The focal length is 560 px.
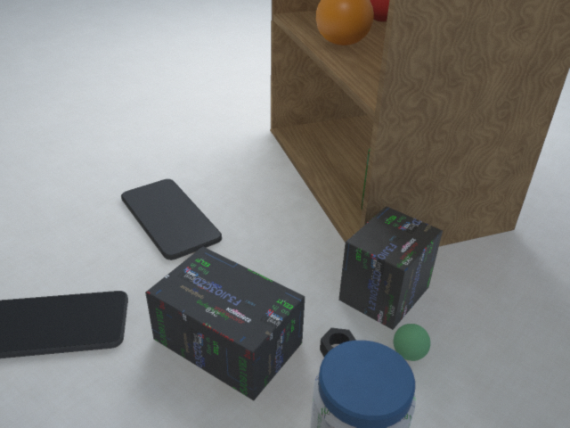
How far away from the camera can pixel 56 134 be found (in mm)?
898

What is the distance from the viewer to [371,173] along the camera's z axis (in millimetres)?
585

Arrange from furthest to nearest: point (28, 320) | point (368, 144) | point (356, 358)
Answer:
point (368, 144)
point (28, 320)
point (356, 358)

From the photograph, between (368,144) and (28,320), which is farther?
(368,144)

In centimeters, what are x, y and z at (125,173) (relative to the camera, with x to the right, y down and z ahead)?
(-23.3, -5.9, 80.9)

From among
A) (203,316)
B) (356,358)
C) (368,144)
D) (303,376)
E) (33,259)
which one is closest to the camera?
(356,358)

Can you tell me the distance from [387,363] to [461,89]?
301mm

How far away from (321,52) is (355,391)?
1.446ft

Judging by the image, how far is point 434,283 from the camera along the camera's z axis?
63.9cm

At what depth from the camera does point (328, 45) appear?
701mm

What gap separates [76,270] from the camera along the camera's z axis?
2.105 feet

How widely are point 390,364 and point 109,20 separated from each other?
1226mm

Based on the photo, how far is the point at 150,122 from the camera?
938 mm

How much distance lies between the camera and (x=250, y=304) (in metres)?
0.511

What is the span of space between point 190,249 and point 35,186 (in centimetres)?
27.3

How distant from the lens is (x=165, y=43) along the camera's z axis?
1.242 metres

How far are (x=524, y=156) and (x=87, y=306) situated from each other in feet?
1.697

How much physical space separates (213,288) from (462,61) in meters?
0.326

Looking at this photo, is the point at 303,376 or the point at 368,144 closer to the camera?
the point at 303,376

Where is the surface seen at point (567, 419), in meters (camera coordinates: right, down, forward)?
(0.254, 0.185, 0.500)

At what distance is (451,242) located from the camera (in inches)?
27.34

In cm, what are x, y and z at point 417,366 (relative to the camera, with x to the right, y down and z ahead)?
(12.9, 14.9, 54.4)
